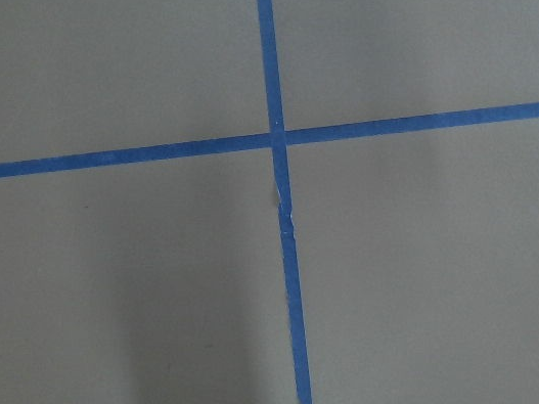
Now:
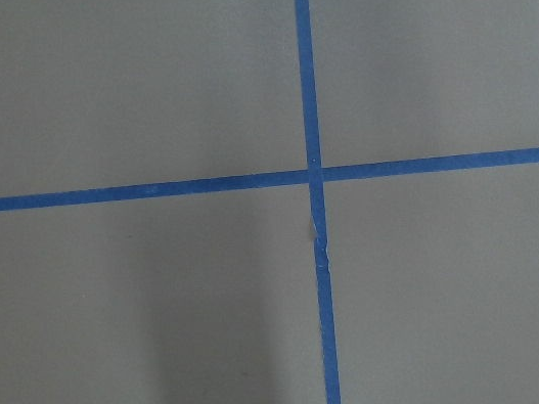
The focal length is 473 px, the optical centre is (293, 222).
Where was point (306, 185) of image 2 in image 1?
[268, 149]
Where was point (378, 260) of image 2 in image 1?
[345, 225]
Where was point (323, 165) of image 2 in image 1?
[286, 128]
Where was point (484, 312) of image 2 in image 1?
[453, 276]
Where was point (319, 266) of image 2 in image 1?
[284, 233]
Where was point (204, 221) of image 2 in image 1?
[163, 189]
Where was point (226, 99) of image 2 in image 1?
[183, 61]
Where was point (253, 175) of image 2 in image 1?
[213, 140]
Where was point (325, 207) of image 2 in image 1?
[289, 171]
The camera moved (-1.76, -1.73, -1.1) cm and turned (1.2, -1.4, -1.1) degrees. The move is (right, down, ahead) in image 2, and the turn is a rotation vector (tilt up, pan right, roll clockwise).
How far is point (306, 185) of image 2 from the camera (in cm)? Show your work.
Match in image 1: (268, 149)
Lens distortion: small
Without the rotation = (268, 149) rotated by (-1.2, 1.4, 1.1) degrees = (281, 159)
Disparity in y = 159 − 185 = -26 px
Pixels from centre = 159 − 222 = -63 px
Depth = (focal length × move down − pixels from centre × move ahead) / disparity = (473 × (-1.73) − (-63) × (-1.1)) / (-26) = (-818.29 − 69.3) / (-26) = -887.59 / (-26) = 34.1 cm
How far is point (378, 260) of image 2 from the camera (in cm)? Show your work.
Match in image 1: (345, 225)
Lens distortion: small
Without the rotation = (345, 225) rotated by (-1.2, 1.4, 1.1) degrees = (357, 236)
Disparity in y = 236 − 260 = -24 px
Pixels from centre = 236 − 222 = 14 px
Depth = (focal length × move down − pixels from centre × move ahead) / disparity = (473 × (-1.73) − 14 × (-1.1)) / (-24) = (-818.29 − (-15.4)) / (-24) = -802.89 / (-24) = 33.5 cm
